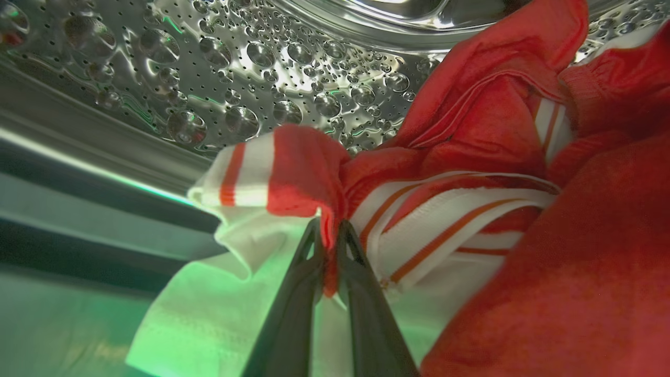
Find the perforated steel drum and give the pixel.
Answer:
(235, 78)

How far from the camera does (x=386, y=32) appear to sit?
279 millimetres

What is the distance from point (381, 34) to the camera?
0.279 m
